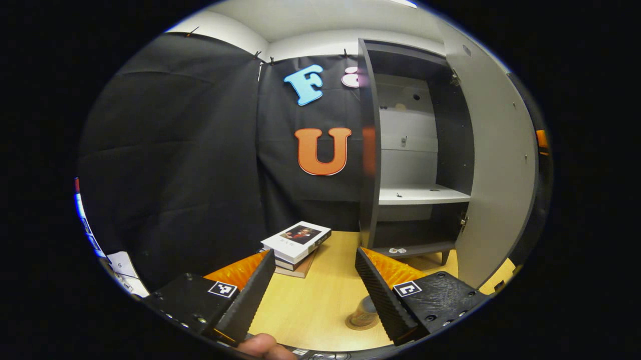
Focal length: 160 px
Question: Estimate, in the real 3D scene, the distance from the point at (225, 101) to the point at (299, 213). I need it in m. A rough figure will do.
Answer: Close to 0.82 meters.

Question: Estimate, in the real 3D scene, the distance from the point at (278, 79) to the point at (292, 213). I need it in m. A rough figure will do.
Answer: Close to 0.97 meters.

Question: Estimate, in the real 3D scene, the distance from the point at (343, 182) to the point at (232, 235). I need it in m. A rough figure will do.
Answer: Close to 0.70 meters.

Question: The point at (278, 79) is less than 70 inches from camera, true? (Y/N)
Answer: Y.

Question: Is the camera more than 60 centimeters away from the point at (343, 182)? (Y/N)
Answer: Y.

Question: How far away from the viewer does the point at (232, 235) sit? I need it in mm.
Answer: I'd say 754 millimeters.

